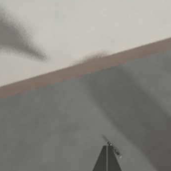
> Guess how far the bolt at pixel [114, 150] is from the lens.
23.3cm
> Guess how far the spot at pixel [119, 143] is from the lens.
24.1cm
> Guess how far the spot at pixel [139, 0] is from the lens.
24.4cm
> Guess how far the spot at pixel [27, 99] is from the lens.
34.3cm
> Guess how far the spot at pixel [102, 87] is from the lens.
30.2cm
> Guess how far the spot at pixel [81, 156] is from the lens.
25.0cm
